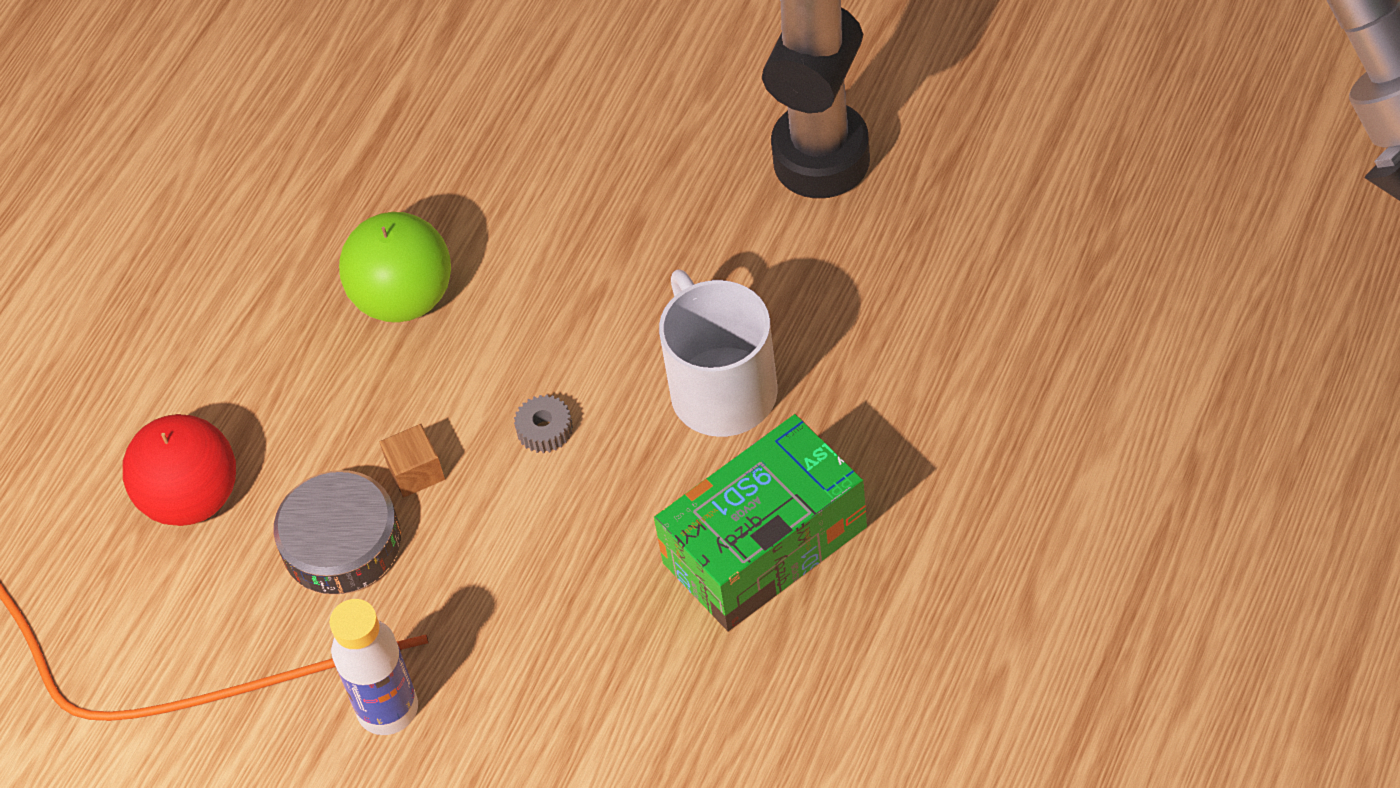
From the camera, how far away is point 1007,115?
2.144 meters

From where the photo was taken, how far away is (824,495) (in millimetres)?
1897

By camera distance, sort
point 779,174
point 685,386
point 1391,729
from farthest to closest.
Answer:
point 779,174 → point 685,386 → point 1391,729

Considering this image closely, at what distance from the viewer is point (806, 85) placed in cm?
201.1

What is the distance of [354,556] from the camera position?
1.937m

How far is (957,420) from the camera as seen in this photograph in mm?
1996

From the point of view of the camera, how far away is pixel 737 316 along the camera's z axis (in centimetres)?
200.7

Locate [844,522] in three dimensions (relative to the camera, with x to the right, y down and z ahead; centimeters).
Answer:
(9.9, 8.8, 192.5)

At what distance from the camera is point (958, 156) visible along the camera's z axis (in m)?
2.127

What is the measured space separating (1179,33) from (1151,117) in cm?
8.6

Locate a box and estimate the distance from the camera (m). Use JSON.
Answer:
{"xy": [761, 521], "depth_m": 1.890}

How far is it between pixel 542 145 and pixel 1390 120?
660 mm

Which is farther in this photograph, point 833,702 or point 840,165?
point 840,165

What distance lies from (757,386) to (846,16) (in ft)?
0.909

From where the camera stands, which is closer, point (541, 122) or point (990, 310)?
point (990, 310)

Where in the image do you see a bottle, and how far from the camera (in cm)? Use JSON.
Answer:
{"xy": [372, 668], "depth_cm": 182.6}

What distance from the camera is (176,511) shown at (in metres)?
1.961

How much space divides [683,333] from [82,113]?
1.814 feet

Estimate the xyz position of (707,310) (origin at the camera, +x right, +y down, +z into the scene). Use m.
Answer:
(0.005, -0.059, 2.004)
